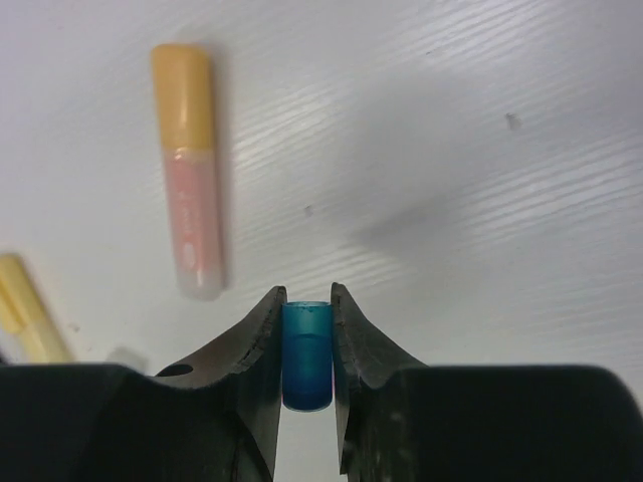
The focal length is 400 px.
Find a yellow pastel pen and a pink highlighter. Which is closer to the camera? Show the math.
Yellow pastel pen: pixel (25, 320), depth ≈ 23.6 cm
Pink highlighter: pixel (179, 65), depth ≈ 15.3 cm
Compare the depths: 15.3 < 23.6
Closer: pink highlighter
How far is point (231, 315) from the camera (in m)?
0.214
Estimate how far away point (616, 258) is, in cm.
16.1
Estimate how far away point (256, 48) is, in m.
0.161
